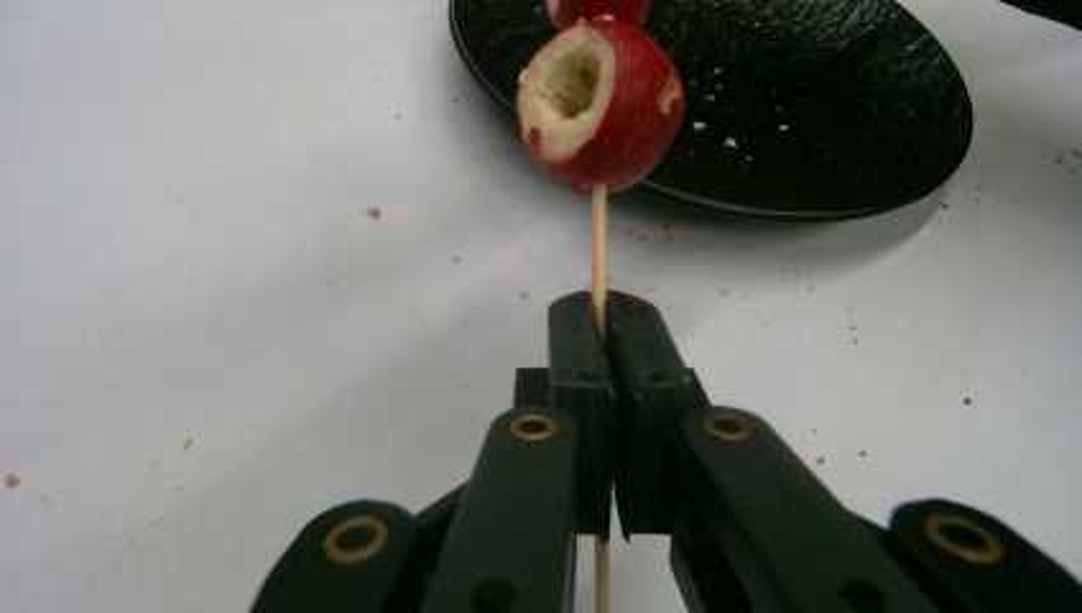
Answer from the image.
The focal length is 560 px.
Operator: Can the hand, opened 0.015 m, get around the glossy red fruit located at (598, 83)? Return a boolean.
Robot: False
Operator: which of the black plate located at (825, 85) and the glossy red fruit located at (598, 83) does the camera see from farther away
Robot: The black plate
